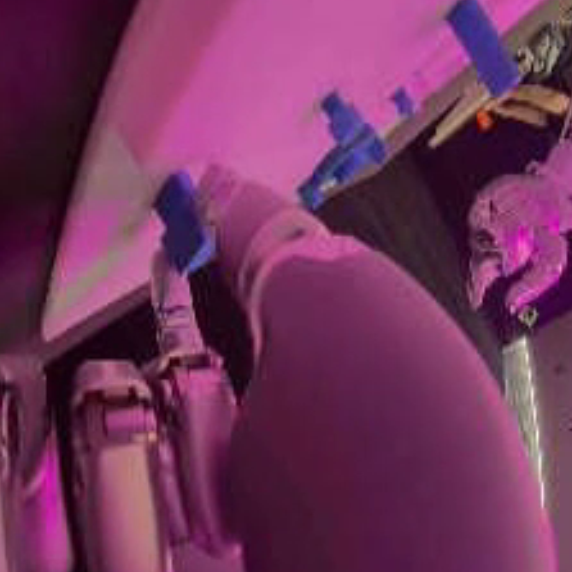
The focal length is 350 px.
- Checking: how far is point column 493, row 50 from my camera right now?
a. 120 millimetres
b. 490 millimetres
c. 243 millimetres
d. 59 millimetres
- a
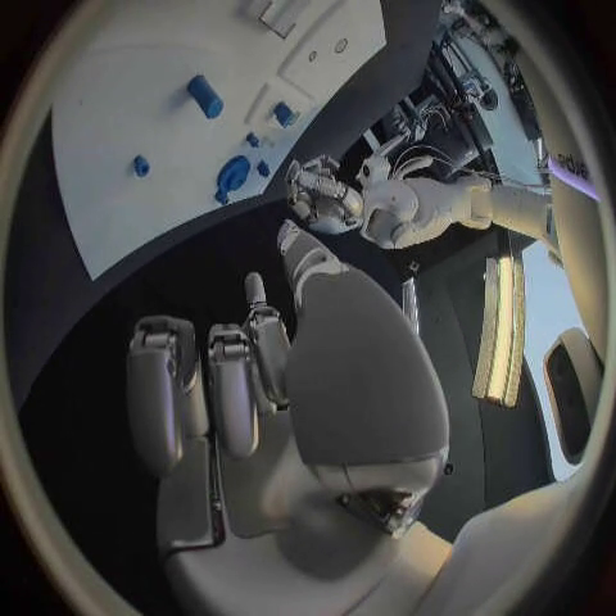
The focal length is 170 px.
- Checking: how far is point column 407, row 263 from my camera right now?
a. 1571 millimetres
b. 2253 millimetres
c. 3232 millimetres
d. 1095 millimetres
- b
